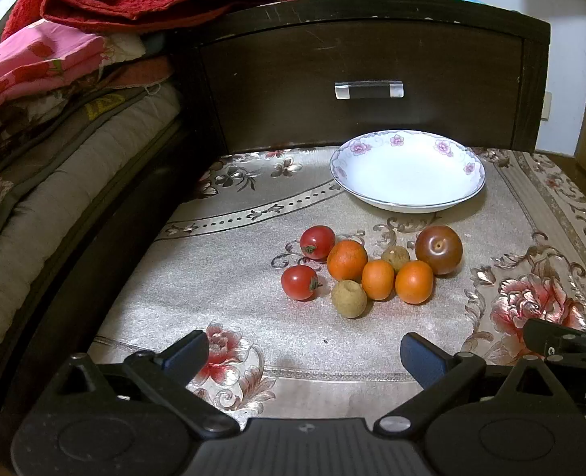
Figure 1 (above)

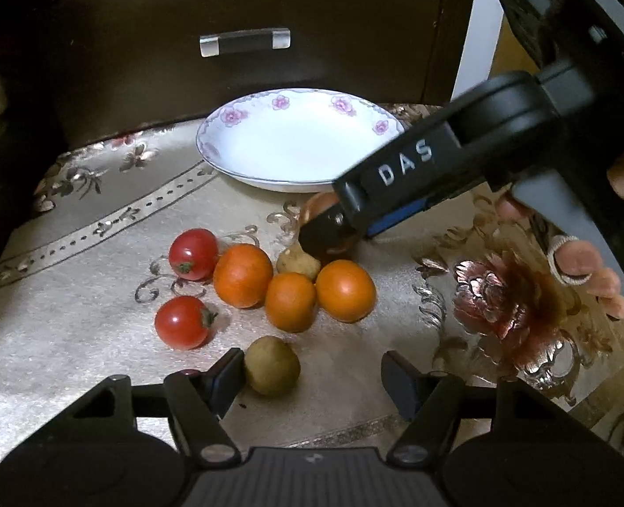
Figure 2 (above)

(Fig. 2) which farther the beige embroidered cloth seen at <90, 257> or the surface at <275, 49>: the surface at <275, 49>
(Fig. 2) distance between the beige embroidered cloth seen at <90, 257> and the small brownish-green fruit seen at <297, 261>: 157 mm
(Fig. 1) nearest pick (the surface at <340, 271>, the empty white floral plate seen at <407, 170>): the surface at <340, 271>
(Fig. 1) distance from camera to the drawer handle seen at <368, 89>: 347 mm
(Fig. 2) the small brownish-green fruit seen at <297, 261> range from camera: 185 mm
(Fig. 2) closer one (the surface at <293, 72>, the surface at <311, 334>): the surface at <311, 334>
